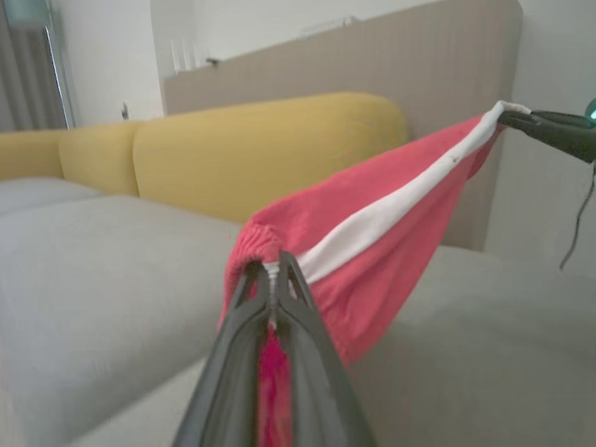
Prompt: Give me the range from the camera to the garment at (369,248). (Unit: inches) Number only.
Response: 6

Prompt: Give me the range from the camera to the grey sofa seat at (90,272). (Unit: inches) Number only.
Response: 20

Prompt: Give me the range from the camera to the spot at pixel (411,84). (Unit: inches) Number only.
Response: 34

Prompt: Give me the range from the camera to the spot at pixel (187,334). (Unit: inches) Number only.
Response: 17

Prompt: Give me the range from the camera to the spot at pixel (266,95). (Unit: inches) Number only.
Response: 46

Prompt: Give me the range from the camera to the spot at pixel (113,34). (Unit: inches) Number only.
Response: 70

